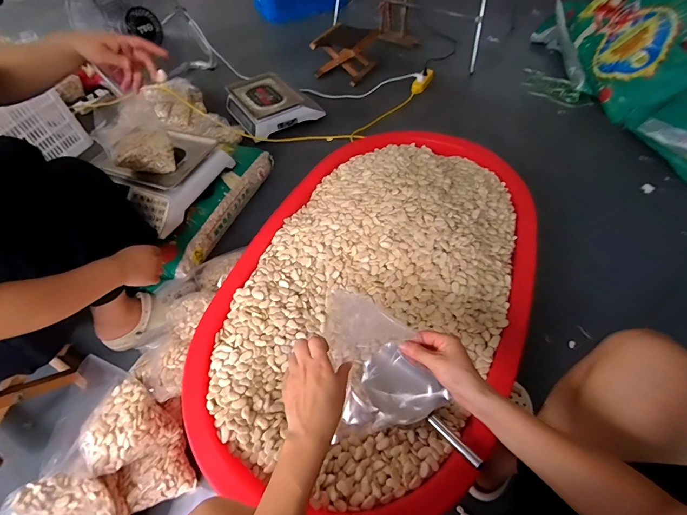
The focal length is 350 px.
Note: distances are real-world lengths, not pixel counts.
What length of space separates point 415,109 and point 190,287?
1313mm

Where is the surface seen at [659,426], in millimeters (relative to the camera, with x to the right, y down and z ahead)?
(380, 203, 421)

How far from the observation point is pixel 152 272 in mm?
740

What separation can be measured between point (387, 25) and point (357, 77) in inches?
20.68

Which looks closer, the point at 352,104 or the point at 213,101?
the point at 352,104

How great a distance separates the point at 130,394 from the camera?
0.732 m

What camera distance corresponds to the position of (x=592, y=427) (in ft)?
1.478

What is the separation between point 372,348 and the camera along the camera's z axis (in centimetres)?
70.0

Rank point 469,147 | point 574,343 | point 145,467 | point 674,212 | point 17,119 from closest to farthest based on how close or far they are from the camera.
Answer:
point 145,467, point 574,343, point 469,147, point 674,212, point 17,119

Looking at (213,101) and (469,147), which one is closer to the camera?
(469,147)

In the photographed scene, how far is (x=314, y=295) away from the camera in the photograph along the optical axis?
75.3 cm

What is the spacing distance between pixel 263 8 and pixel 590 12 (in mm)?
1746

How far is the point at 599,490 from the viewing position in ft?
1.181

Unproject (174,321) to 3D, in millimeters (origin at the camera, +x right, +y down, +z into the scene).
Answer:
(-411, 155, 853)

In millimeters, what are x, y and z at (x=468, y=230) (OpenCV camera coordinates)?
(265, -58, 740)

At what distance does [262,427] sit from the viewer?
594 millimetres

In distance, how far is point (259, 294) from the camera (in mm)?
720

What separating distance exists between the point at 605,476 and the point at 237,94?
1622mm

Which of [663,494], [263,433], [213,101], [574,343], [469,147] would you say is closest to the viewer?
[663,494]

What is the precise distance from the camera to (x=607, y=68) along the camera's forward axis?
1413mm

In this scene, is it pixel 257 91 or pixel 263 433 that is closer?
pixel 263 433

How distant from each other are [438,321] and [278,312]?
0.319m

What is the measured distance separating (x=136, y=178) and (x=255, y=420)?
767mm
